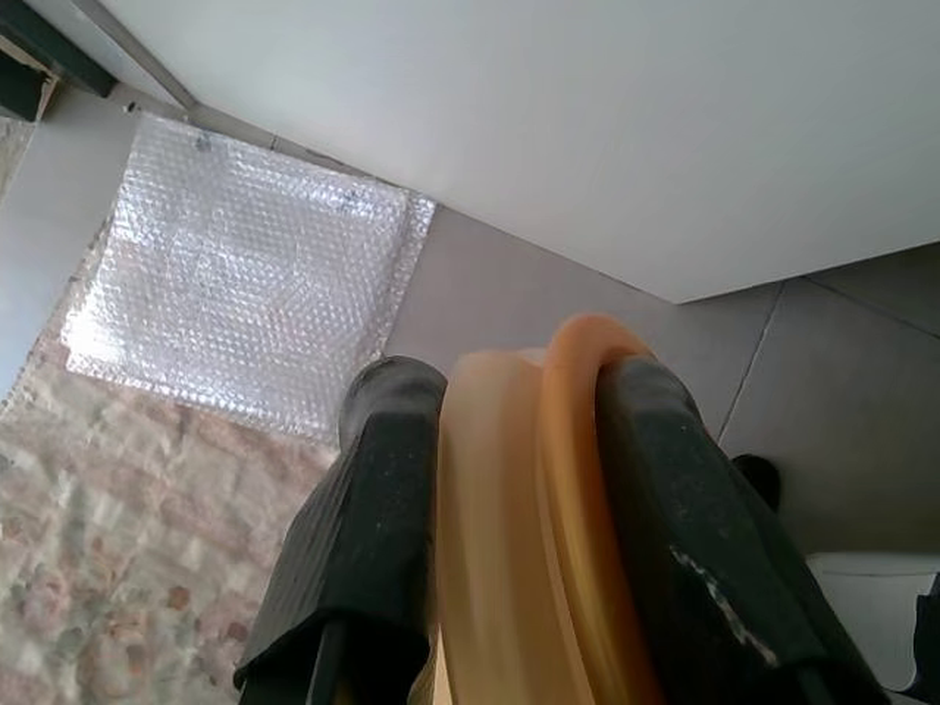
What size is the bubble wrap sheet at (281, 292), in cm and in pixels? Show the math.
Real span ~ 31.1 cm
Opposite edges: (106, 239), (390, 326)
Span in pixels = sqrt((390 - 106)**2 + (326 - 239)**2) = 297 px
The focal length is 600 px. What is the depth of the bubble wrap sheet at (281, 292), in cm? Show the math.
Distance from the camera = focal length * real span / span in pixels = 600 * 31.1 / 297 = 62.8 cm
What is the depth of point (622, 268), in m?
0.60
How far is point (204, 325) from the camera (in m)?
0.62
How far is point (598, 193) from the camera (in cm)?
41.9
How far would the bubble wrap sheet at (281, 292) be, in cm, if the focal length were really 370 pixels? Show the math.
Distance from the camera = focal length * real span / span in pixels = 370 * 31.1 / 297 = 38.7 cm
